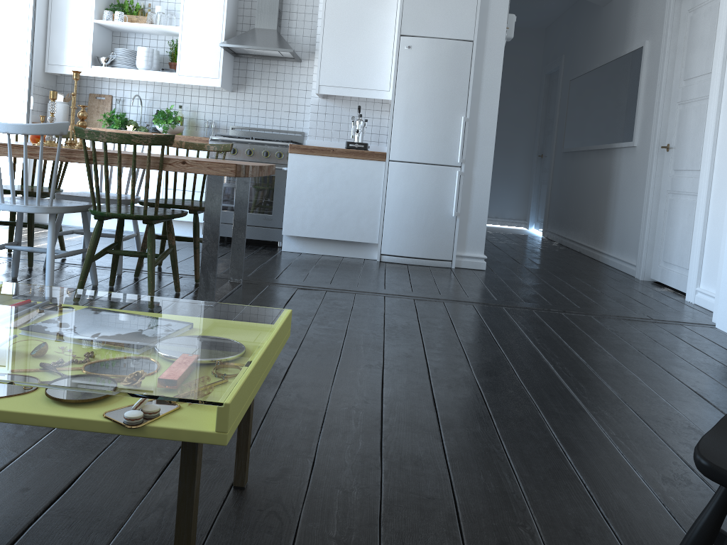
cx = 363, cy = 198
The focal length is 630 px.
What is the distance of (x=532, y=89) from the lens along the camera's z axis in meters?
9.72

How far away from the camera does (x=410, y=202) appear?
498 cm

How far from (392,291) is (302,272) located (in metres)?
0.73

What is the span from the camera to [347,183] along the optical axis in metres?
5.02

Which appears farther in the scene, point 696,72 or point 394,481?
point 696,72

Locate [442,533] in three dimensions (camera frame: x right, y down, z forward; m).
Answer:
(0.17, 0.71, 1.33)

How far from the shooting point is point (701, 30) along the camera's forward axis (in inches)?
188

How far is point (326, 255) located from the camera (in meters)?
5.10

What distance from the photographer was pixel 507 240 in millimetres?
7654

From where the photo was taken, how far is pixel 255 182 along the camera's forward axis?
5230 mm

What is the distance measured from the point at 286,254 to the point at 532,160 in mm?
5835

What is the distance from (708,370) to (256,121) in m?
4.27

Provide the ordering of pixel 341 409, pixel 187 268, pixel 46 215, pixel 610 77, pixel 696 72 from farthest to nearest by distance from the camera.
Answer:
1. pixel 610 77
2. pixel 46 215
3. pixel 696 72
4. pixel 187 268
5. pixel 341 409

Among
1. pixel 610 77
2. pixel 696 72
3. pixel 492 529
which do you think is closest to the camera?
pixel 492 529

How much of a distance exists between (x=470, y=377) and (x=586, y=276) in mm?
3226

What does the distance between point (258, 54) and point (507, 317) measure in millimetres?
3500

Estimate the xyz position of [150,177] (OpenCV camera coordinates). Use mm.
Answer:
(-1841, -181, 5412)

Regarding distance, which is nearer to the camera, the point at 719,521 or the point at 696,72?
the point at 719,521

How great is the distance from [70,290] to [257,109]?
2.24 m

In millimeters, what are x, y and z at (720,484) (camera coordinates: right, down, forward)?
(497, 398, 869)

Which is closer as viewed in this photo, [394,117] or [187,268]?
[187,268]

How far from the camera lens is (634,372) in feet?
8.56

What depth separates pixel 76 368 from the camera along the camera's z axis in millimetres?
7731
